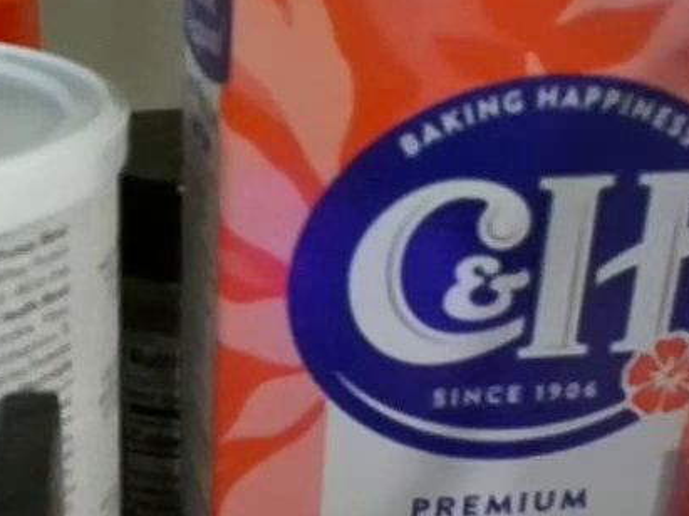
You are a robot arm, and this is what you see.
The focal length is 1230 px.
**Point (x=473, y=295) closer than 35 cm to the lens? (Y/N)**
Y.

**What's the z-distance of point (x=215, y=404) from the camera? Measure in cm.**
19.0 cm, roughly.

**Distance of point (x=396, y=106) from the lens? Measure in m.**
It's 0.178 m away.

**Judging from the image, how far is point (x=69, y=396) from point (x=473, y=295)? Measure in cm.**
approx 6.7 cm

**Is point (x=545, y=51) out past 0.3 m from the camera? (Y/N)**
N.

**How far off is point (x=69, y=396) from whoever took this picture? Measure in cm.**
Around 15.6 cm.

